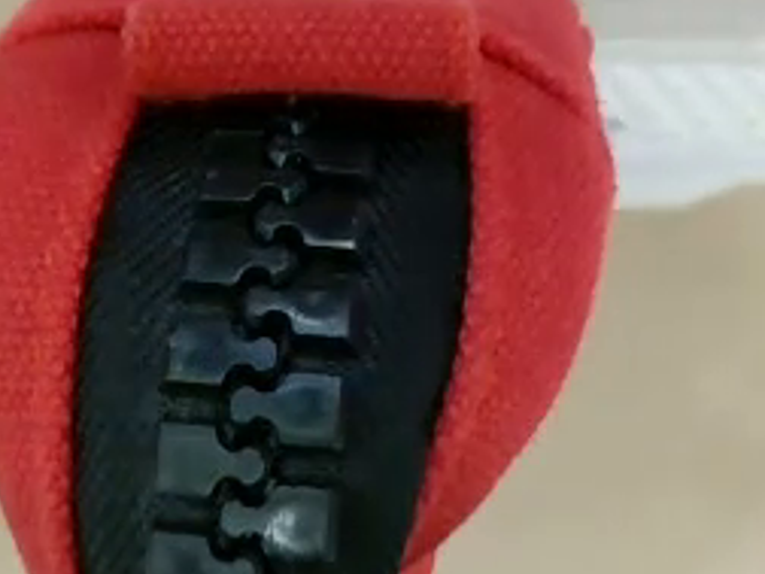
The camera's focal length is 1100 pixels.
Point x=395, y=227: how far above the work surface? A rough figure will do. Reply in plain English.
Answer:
Its height is 23 centimeters.
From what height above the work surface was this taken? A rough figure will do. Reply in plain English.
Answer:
The camera is at 30 centimeters.
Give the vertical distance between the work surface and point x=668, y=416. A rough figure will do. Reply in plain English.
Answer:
Its height is 0 centimeters.
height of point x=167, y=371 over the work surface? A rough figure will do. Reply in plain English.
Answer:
It's 24 centimeters up.
